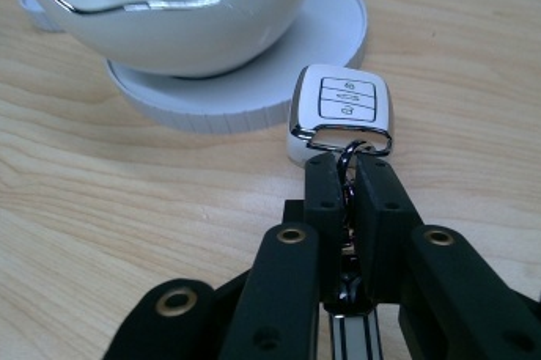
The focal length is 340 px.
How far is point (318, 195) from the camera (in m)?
0.087
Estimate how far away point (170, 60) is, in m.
0.156
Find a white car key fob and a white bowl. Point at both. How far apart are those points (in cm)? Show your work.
White car key fob: at (342, 104), depth ≈ 14.3 cm
White bowl: at (176, 29), depth ≈ 13.8 cm
Offset in the image plane ≈ 7.3 cm
Depth offset = 14.3 − 13.8 = 0.5 cm
Total distance = √(offset in the image plane² + depth offset²) = √(7.3² + 0.5²) = 7.3 cm
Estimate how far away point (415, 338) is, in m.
0.070
